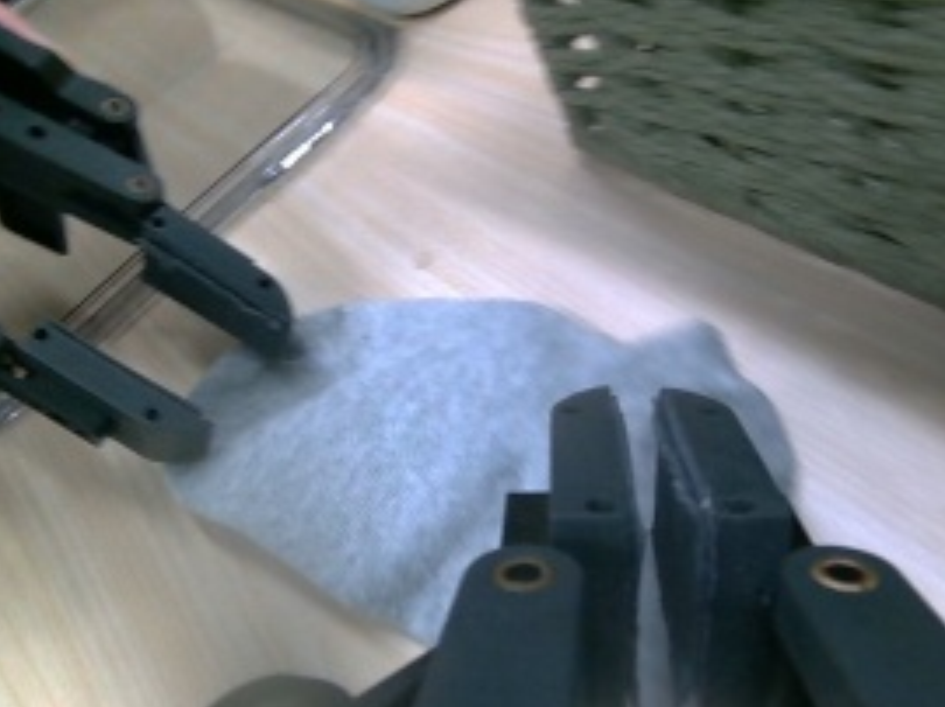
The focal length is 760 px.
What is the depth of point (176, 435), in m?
0.16
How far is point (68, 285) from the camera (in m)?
0.26
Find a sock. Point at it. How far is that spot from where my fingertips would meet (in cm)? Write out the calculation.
Where the fingertips would meet: at (628, 461), depth ≈ 11.2 cm
Sock: at (407, 421), depth ≈ 16.7 cm
Ahead = object depth − fingertip depth = 16.7 − 11.2 = 5.5 cm
Right of the fingertips ≈ -4.4 cm
Down from the fingertips ≈ -0.5 cm
Straight-line distance = √(ahead² + right² + down²) = √(5.5² + (-4.4)² + (-0.5)²) = 7.1 cm
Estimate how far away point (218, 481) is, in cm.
17.6
